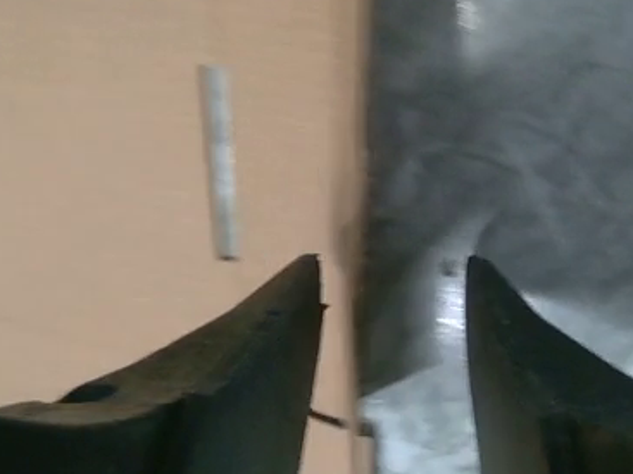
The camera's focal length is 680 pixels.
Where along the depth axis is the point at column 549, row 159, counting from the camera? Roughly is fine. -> Roughly 13 centimetres.
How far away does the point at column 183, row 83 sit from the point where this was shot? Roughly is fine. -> Roughly 16 centimetres.
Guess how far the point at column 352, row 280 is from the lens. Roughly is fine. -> Roughly 17 centimetres.
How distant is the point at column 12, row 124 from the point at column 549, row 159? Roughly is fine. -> Roughly 14 centimetres.
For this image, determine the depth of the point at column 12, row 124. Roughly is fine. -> Roughly 19 centimetres.
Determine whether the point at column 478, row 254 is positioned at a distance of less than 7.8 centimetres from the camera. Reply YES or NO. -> NO.
